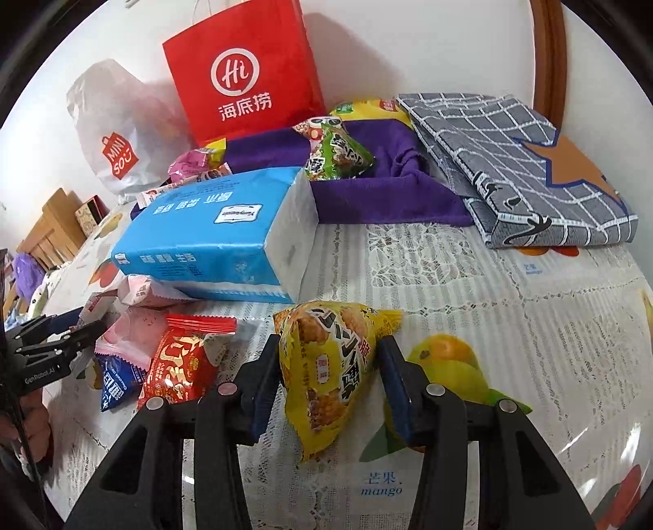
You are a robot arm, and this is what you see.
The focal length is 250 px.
Q1. How far away from the viewer does the spot at (x=409, y=188) sit?
A) 17.5 centimetres B) 9.6 centimetres
A1. A) 17.5 centimetres

Q2. For the spot at (x=486, y=391) and the spot at (x=406, y=164), which is farther from the camera?
A) the spot at (x=406, y=164) B) the spot at (x=486, y=391)
A2. A) the spot at (x=406, y=164)

Q3. If I'm looking through this camera, how far away is the spot at (x=445, y=147)?
A) 43.5 centimetres B) 29.0 centimetres C) 19.3 centimetres D) 12.9 centimetres
A3. C) 19.3 centimetres

Q4. Not the pixel distance, the real one: how far is the spot at (x=483, y=319) from the spot at (x=340, y=459)?
A) 37.2 centimetres B) 16.4 centimetres C) 10.9 centimetres D) 24.7 centimetres
A4. C) 10.9 centimetres

Q5. i need the depth for the spot at (x=483, y=319)
A) 5.8 centimetres B) 2.7 centimetres C) 12.7 centimetres
A5. C) 12.7 centimetres

Q6. How much distance lies between the spot at (x=409, y=188) and the spot at (x=406, y=164), point to point?
A) 1.6 centimetres B) 3.3 centimetres
A6. B) 3.3 centimetres

Q7. Between the spot at (x=340, y=459) and the spot at (x=151, y=245), what's closest to the camera?
A) the spot at (x=151, y=245) B) the spot at (x=340, y=459)
A7. B) the spot at (x=340, y=459)

